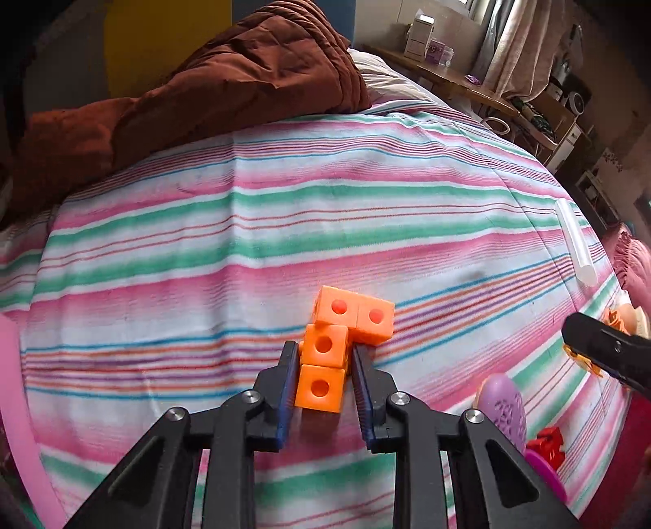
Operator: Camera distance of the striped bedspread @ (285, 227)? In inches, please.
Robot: Roughly 6.3 in from the viewpoint.
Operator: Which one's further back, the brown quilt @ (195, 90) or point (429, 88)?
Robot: Point (429, 88) is the more distant one.
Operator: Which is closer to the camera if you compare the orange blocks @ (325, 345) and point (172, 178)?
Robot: The orange blocks @ (325, 345), it seems.
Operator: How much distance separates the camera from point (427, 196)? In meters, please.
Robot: Close to 0.199 m.
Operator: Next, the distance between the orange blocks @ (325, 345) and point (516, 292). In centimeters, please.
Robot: 17.2 cm or so.
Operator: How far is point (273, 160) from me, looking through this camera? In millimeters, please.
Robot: Somewhere near 192 mm.
